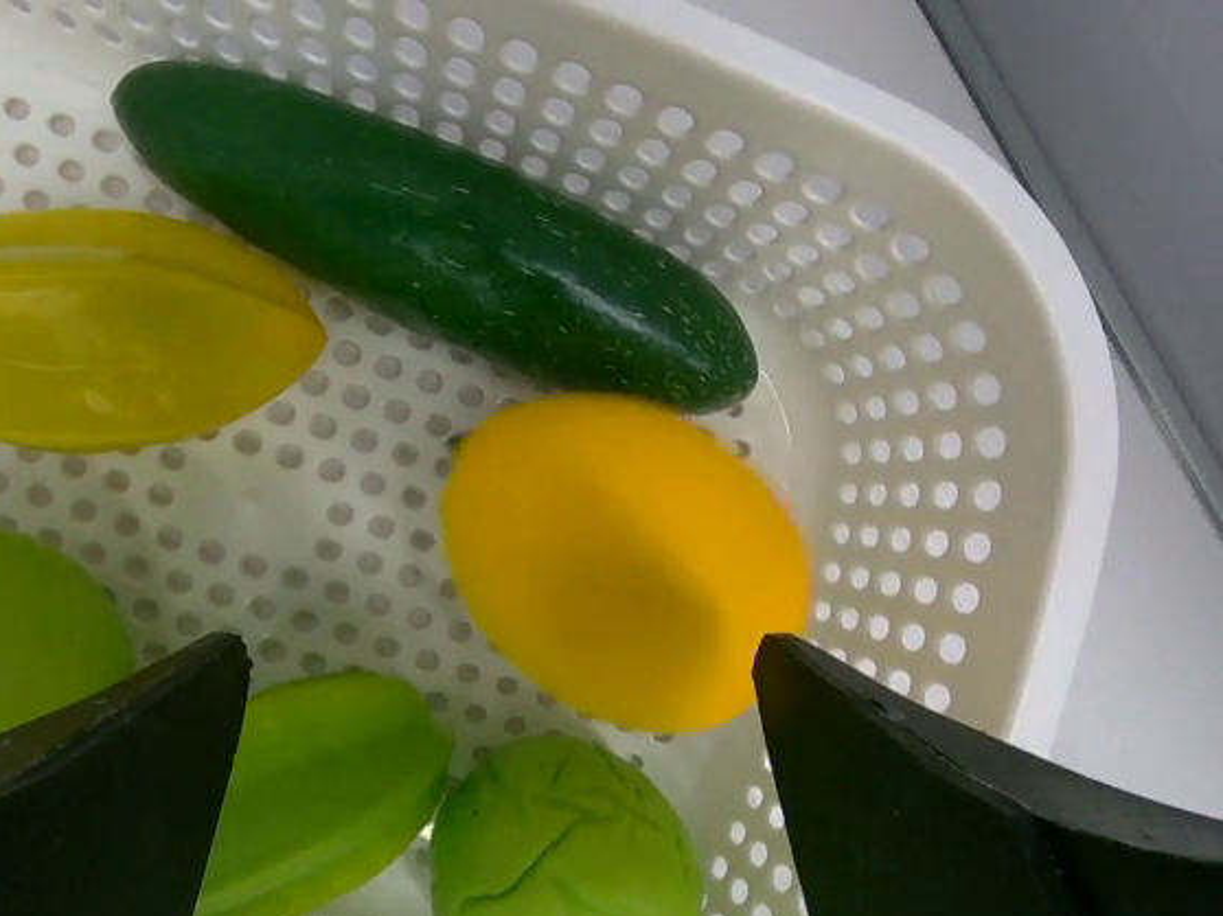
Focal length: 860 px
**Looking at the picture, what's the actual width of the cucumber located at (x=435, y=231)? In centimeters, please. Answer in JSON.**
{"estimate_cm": 4.2}

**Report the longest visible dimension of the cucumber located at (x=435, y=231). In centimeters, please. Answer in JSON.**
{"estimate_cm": 17.0}

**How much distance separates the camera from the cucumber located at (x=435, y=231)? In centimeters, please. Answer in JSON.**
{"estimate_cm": 19.0}

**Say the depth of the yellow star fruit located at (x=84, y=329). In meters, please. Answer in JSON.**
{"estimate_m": 0.176}

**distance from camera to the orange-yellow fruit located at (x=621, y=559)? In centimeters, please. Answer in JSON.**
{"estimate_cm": 18.5}

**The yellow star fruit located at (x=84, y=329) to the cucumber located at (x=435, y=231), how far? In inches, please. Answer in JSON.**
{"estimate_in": 3.0}

